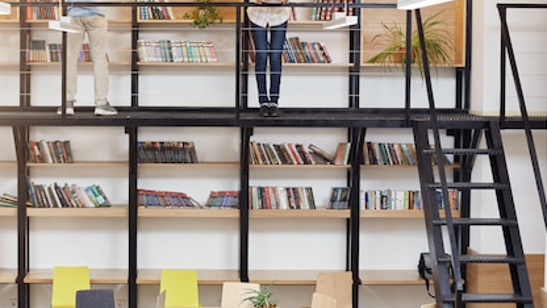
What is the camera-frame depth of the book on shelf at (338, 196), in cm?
929.7
